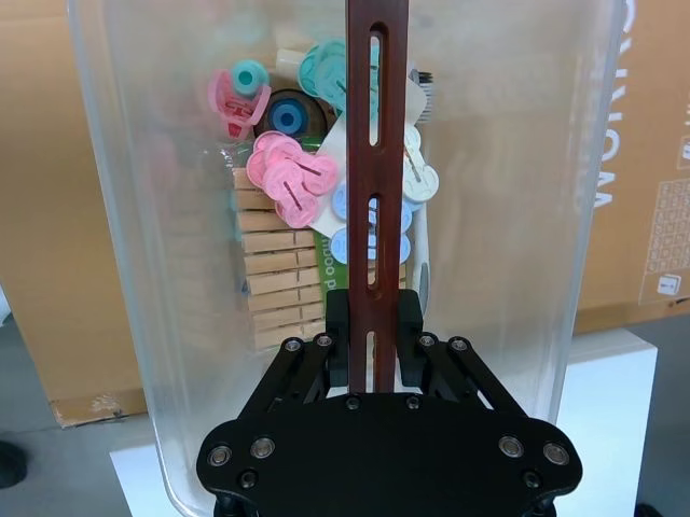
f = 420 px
The depth of pixel (523, 465) is four inches.
When pixel (383, 437) and pixel (102, 364) are compared by distance to the camera, the closer is pixel (383, 437).
The z-distance from the camera to pixel (635, 276) is sixteen inches.
The z-distance from the camera to pixel (65, 371) is fourteen inches.
The estimated depth of pixel (106, 248) from the camera is thirteen inches.
The depth of pixel (106, 261) is thirteen inches.
